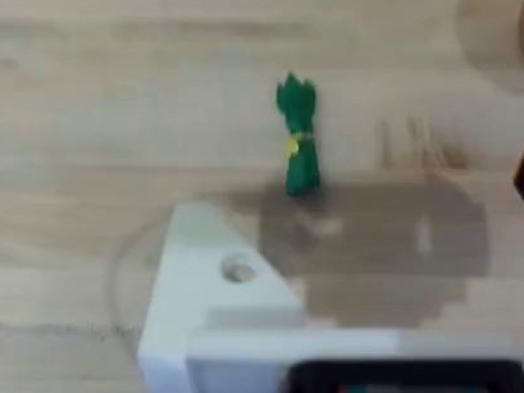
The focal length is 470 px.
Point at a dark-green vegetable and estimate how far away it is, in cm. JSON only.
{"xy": [300, 136], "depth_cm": 40.5}
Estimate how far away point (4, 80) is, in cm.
43.9
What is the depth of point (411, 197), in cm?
40.2
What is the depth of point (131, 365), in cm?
37.7
